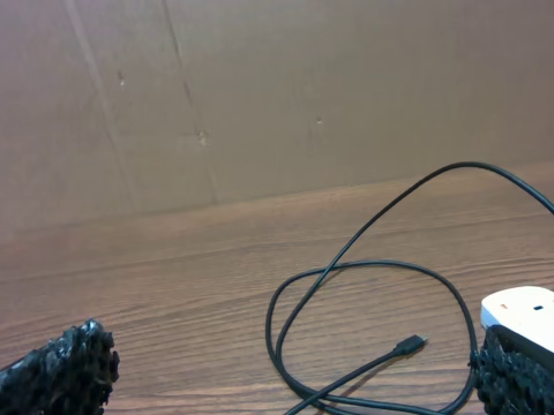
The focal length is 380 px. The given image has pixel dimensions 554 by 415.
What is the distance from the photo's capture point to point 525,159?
1.925ft

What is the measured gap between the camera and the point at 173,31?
1.820 ft

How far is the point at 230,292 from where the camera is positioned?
425mm

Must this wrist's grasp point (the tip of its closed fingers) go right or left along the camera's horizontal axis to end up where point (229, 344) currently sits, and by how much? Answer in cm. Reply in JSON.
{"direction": "left", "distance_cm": 5.0}

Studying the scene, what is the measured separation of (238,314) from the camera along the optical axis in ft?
1.278

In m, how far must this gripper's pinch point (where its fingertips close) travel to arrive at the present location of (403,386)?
0.227

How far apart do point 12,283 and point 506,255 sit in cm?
63.6

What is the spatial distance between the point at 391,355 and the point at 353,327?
0.049 metres

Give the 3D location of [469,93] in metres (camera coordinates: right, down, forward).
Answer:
(0.295, -0.174, 0.553)

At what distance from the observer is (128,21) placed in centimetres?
55.5

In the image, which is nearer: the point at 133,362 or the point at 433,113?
the point at 133,362

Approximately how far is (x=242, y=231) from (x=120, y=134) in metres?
0.268

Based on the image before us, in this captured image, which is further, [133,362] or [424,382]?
[133,362]

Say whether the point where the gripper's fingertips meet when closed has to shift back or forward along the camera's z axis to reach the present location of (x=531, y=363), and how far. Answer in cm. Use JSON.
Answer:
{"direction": "back", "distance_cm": 2.3}

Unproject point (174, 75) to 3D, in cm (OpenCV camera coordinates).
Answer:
(-15.5, -20.2, 58.1)

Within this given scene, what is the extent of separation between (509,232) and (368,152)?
0.251m

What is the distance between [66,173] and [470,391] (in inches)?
26.35

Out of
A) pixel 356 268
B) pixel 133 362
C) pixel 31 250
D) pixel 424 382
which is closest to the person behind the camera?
pixel 424 382

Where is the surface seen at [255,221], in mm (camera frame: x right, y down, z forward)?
(-31, 22, 571)

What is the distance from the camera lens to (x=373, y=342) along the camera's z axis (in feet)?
1.049

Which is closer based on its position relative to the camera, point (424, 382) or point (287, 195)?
point (424, 382)

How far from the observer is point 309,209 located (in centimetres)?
57.2

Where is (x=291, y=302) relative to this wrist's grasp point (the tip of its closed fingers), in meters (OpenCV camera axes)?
(0.010, 0.064, 0.293)

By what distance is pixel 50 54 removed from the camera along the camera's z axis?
1.915 ft

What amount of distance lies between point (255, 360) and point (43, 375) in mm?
279

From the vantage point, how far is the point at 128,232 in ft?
2.047

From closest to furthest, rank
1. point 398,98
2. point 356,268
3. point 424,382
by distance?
point 424,382 → point 356,268 → point 398,98
